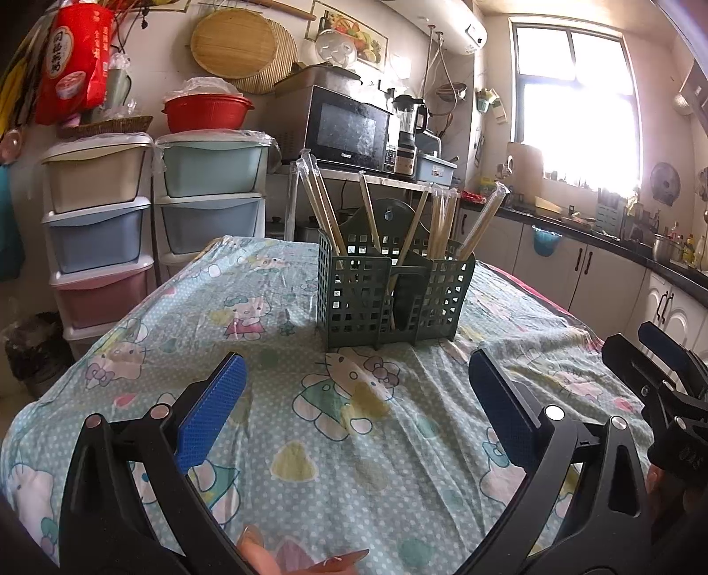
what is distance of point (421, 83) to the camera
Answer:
5 feet
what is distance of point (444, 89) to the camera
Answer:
5 feet
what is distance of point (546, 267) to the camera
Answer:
4 feet
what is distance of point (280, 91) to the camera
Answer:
3 feet
